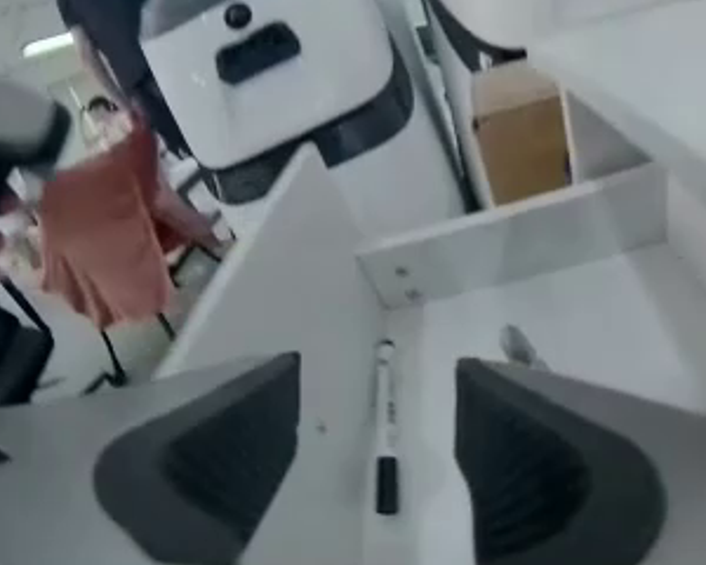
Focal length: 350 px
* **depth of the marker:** 253 millimeters
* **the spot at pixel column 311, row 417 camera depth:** 221 millimeters
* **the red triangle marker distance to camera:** Red triangle marker not found
